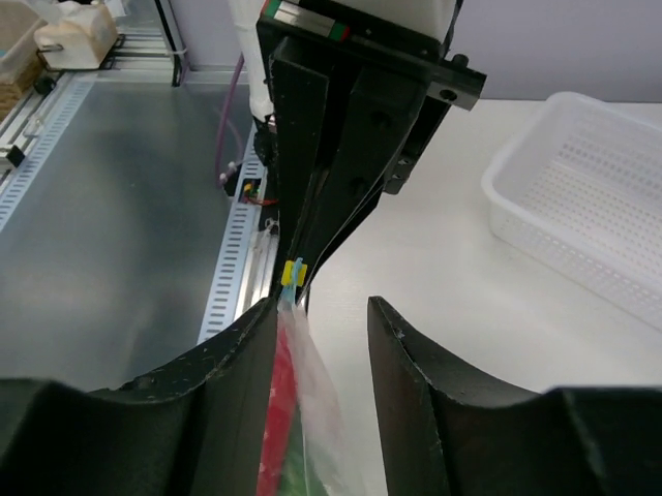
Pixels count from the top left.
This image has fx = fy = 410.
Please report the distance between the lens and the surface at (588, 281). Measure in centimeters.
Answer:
Estimated at 50.8 centimeters.
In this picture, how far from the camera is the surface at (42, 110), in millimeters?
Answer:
Its depth is about 761 millimeters.
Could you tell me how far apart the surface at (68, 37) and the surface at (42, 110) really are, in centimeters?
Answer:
approx 15.5 centimeters
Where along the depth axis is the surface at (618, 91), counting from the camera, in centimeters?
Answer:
79.7 centimeters from the camera.
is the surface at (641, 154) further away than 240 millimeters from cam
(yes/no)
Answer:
yes
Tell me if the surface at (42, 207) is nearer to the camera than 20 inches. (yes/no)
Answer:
no
